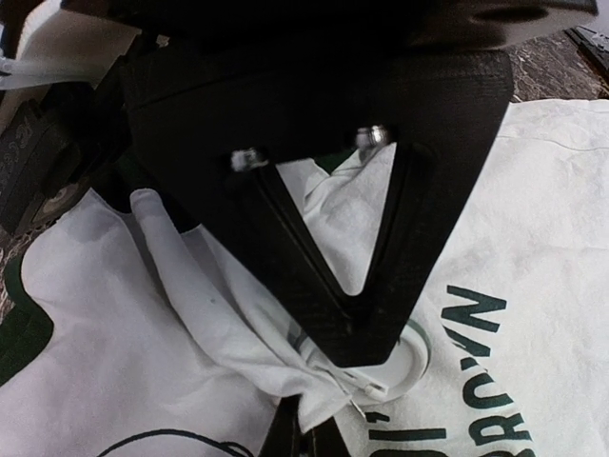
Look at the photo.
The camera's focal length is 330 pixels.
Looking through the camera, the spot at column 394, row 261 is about 6.7 cm away.
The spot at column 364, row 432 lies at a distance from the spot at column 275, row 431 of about 4.6 cm.
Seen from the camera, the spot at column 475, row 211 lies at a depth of 15.1 cm.
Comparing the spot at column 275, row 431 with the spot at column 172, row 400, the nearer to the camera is the spot at column 275, row 431.
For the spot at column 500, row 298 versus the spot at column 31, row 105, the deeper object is the spot at column 500, row 298.
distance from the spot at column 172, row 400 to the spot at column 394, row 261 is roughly 9.7 cm
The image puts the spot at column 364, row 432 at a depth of 9.6 cm.
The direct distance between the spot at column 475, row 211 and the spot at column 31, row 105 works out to 18.5 cm.
